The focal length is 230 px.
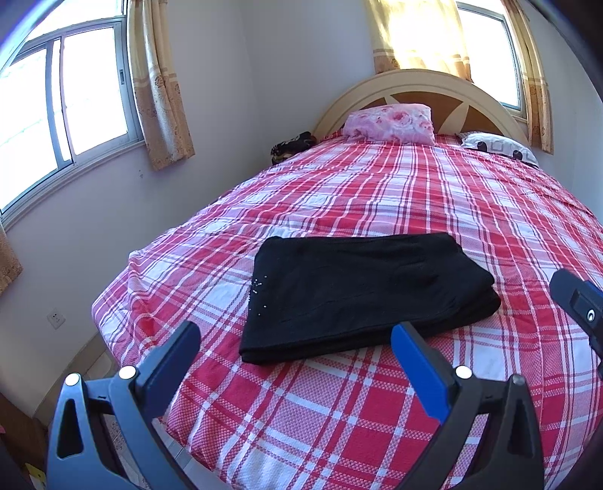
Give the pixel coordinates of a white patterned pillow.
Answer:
(498, 147)

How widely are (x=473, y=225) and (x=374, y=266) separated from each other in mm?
275

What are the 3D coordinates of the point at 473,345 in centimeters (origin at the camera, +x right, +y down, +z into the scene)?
(18.6, 9.2, 17.4)

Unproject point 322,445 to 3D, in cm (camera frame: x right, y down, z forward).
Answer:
(2.2, 15.3, 14.1)

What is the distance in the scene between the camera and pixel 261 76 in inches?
64.28

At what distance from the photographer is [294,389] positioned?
18.8 cm

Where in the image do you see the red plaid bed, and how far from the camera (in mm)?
(377,196), 493 mm

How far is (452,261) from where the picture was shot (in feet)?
0.778

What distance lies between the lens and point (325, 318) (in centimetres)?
21.2

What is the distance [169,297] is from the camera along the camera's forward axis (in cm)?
31.4

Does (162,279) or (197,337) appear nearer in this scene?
(197,337)

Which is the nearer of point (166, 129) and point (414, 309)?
point (414, 309)

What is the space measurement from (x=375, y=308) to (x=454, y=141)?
1583 mm

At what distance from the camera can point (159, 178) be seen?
46.18 inches

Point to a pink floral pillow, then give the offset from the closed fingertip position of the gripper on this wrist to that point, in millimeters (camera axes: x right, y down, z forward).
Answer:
(392, 119), offset (562, -828, 939)

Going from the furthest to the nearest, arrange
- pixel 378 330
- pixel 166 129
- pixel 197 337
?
pixel 166 129, pixel 378 330, pixel 197 337

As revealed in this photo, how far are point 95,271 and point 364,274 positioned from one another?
52.40 inches

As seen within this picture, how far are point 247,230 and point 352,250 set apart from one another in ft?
0.766

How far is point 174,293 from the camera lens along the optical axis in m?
0.320

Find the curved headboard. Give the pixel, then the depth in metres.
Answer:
(418, 89), 1.174 metres

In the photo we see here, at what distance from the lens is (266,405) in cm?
17.8
